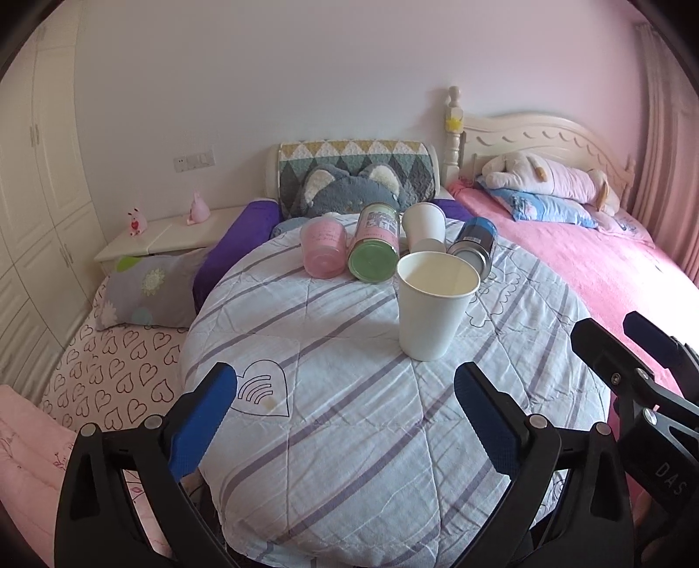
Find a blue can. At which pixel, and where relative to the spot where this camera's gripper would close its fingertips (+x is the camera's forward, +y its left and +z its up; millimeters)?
[473,245], offset (183, -167, 89)

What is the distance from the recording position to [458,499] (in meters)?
0.134

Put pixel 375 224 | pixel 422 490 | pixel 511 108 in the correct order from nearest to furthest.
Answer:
pixel 422 490 < pixel 375 224 < pixel 511 108

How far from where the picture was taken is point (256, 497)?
0.142m

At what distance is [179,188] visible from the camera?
121.3cm

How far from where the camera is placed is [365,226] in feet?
1.135

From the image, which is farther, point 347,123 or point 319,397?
point 347,123

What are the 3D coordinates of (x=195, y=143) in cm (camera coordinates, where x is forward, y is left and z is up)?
(108.4, 75.7, 73.7)

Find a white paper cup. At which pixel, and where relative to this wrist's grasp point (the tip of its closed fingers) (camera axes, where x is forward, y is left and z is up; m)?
(430, 306), offset (0.070, -0.067, 0.020)

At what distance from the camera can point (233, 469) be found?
0.523 feet

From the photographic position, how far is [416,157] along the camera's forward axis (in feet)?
3.387

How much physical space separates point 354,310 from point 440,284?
10.4 cm

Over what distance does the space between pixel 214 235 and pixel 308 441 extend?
1.071m

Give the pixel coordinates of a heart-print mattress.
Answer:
(118,372)

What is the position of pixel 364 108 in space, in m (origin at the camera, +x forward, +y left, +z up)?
(1.037, -0.096, 0.825)

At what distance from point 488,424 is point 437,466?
121mm

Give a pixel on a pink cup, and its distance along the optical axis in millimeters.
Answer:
(324,248), 332 millimeters

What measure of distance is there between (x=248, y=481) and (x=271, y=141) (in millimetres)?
1309

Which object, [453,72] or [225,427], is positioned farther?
[453,72]

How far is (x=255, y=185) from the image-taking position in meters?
1.242

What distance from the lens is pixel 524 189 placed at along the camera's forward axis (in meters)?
0.958
